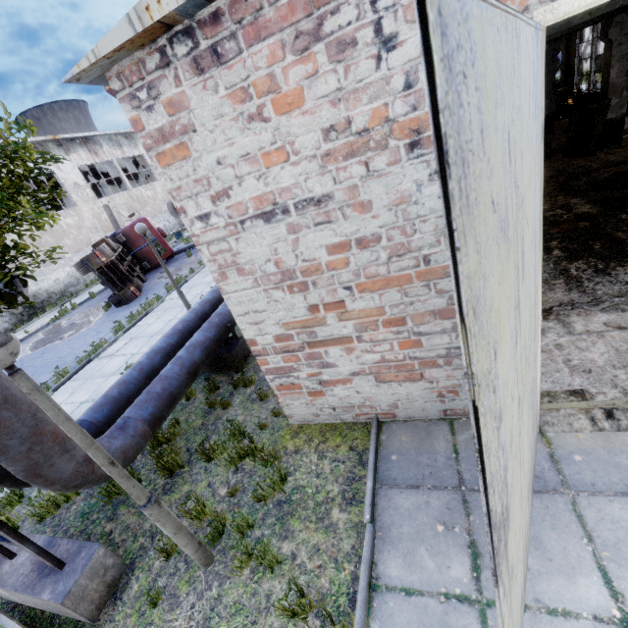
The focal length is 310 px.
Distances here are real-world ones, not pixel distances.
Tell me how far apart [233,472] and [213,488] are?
34cm

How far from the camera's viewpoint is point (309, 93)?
271 centimetres

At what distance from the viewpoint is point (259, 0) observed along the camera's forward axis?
2.45 metres

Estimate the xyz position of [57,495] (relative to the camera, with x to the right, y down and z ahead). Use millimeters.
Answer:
(-4300, 3034, 5262)

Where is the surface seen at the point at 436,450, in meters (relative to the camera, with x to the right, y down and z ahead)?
(1.58, 1.77, 4.06)

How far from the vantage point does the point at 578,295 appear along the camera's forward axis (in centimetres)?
547

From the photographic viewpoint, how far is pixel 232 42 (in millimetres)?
2631

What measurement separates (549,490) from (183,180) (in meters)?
5.08

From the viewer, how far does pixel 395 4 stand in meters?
2.29

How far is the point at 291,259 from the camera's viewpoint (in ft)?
11.8

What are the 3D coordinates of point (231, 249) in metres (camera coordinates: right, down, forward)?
(-0.98, -0.76, 3.71)

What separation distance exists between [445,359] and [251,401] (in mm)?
3790

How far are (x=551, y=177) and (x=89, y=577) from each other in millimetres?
15216

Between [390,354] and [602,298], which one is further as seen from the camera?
[602,298]

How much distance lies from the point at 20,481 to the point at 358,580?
14.7ft

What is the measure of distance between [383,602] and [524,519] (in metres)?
1.72

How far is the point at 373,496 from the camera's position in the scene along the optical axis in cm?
376

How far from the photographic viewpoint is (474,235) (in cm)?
61

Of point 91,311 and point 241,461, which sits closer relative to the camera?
point 241,461

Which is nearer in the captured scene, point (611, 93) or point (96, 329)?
point (611, 93)

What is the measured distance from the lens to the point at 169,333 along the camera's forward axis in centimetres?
703

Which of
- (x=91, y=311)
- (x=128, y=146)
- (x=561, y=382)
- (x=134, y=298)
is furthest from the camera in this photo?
(x=128, y=146)

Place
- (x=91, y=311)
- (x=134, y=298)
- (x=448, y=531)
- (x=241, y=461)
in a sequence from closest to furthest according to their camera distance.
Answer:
(x=448, y=531) → (x=241, y=461) → (x=134, y=298) → (x=91, y=311)
